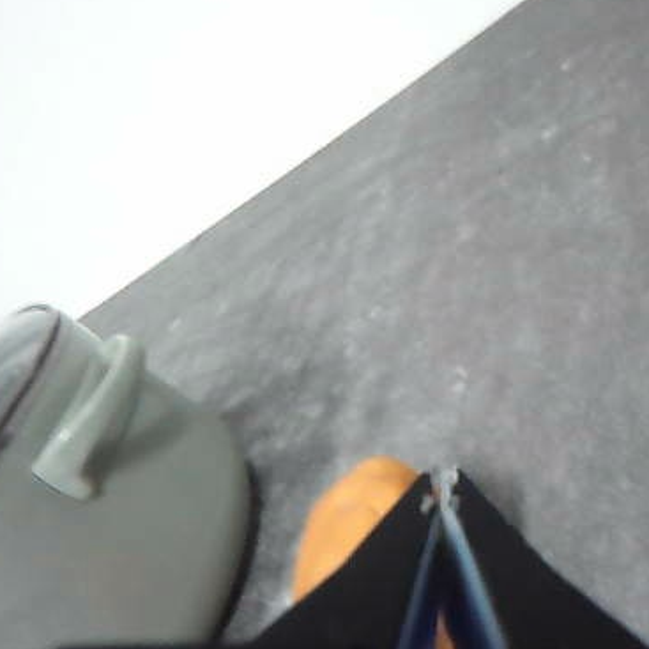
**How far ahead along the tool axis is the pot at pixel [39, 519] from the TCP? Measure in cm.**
Approximately 14.5 cm.

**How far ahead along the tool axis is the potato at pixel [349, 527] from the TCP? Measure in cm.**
Approximately 9.6 cm.

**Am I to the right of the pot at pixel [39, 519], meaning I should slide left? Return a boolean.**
true

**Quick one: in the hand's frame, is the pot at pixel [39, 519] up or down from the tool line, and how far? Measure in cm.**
Down by 10.2 cm.

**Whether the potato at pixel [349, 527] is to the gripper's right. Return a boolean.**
false

